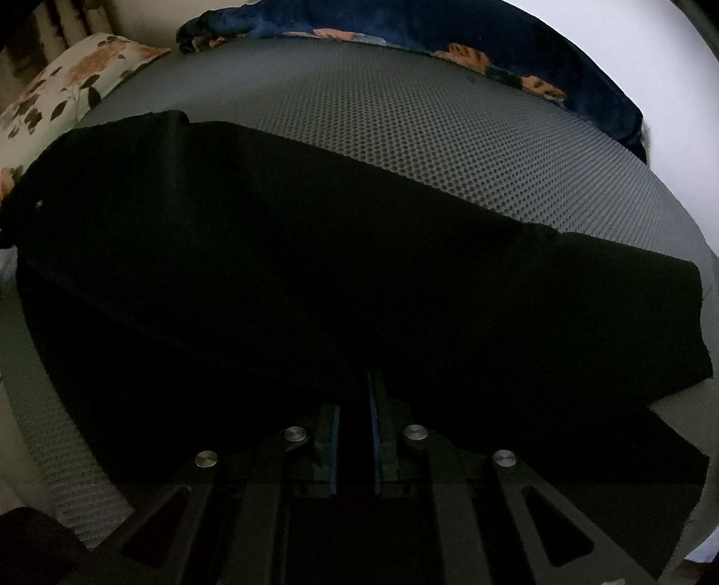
How far is point column 284, row 80 located from point column 401, row 199?
A: 0.221 m
B: 0.120 m
A
Depth reading at point column 564, row 248?
A: 0.151 m
B: 0.299 m
A
Is point column 401, row 199 or point column 284, row 80 the nearer one?
A: point column 284, row 80
B: point column 401, row 199
B
point column 195, row 461 further than 0.03 m from cam
A: Yes
B: No
A
Along the viewing direction, how far away is point column 387, row 415?
A: 0.092 m
B: 0.136 m
A
Could you check which is nearer to the camera, point column 412, row 220 or point column 290, row 59?
A: point column 412, row 220
B: point column 290, row 59
A
Distance between point column 195, row 461 and point column 564, row 248 please
A: 0.466 m
B: 1.023 m
C: 2.244 m
D: 0.213 m
D
